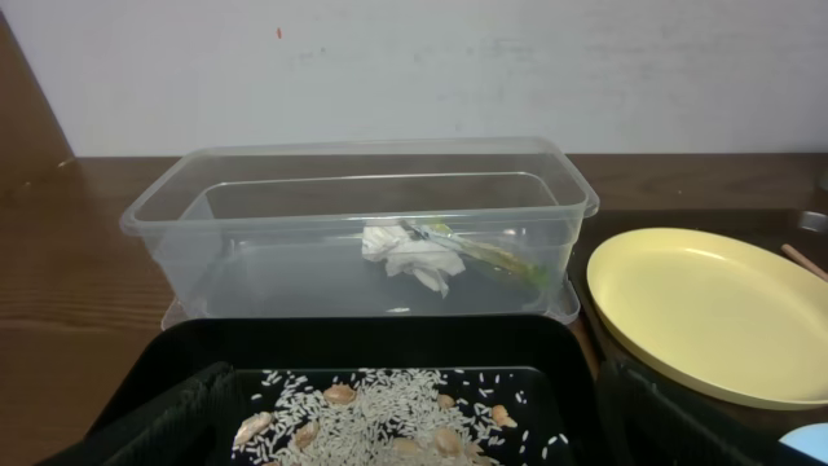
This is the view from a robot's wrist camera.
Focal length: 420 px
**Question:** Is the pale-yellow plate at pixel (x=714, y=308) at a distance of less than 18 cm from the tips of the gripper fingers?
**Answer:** Nope.

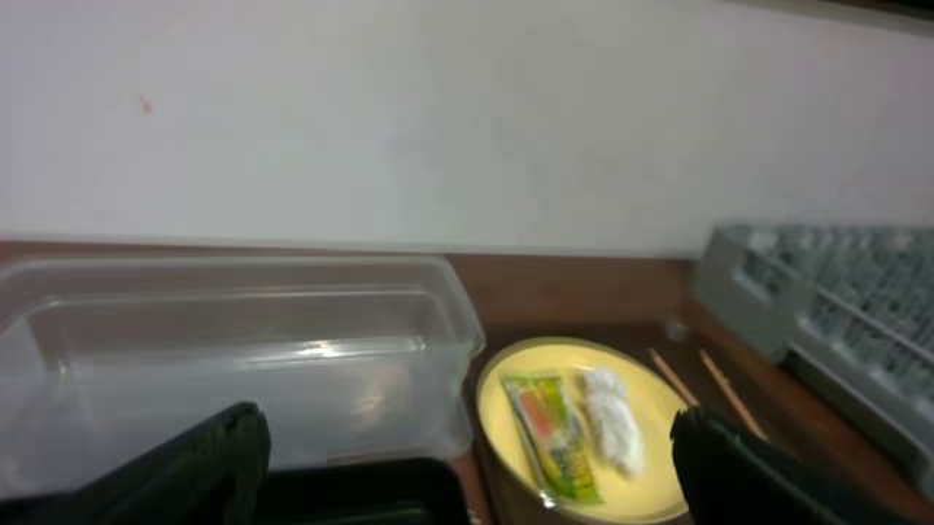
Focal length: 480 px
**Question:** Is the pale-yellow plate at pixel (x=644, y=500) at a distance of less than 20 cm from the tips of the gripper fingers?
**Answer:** Nope.

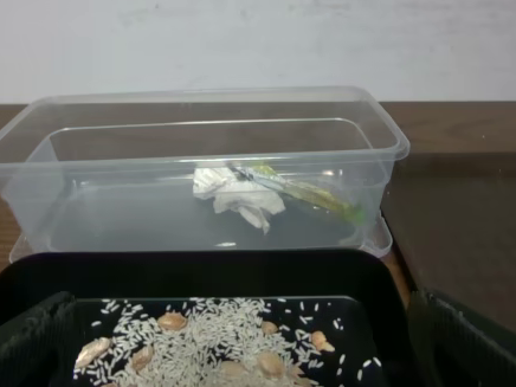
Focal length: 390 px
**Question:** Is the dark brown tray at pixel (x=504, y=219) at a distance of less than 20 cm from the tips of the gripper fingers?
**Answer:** Nope.

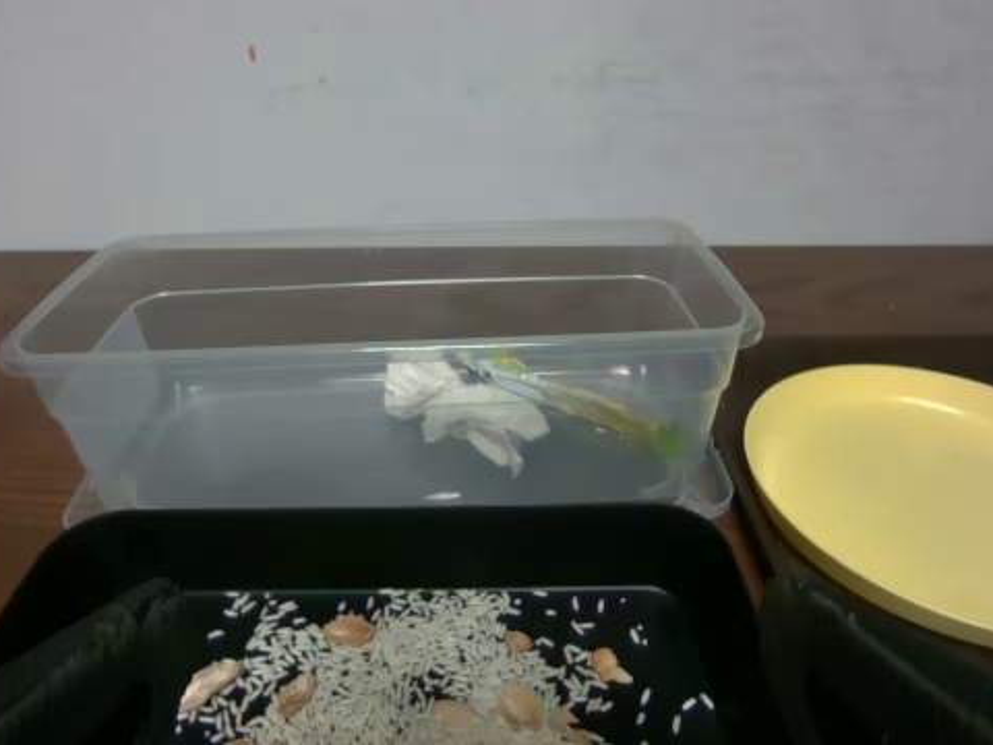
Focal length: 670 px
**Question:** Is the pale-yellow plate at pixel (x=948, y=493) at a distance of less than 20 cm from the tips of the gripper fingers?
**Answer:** Nope.

